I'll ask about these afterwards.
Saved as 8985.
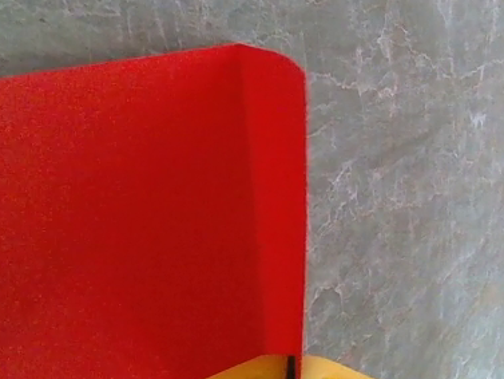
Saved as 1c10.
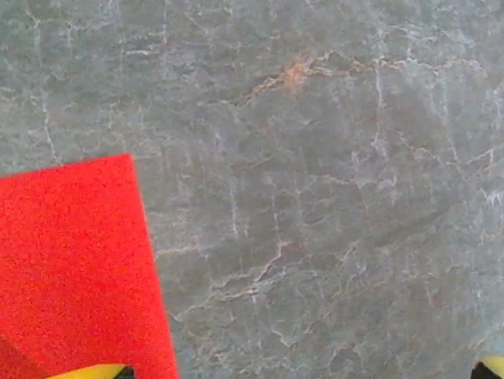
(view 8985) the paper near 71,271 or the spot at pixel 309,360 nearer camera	spot at pixel 309,360
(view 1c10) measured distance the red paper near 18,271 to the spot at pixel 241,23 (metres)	0.120
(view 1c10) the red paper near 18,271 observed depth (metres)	0.146
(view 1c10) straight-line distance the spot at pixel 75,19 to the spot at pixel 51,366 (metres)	0.101
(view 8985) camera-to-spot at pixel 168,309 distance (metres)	0.131
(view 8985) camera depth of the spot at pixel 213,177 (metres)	0.137
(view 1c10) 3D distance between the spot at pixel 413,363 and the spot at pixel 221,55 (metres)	0.192
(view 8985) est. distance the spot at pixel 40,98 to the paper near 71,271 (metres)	0.035
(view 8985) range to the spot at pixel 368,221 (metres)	0.219
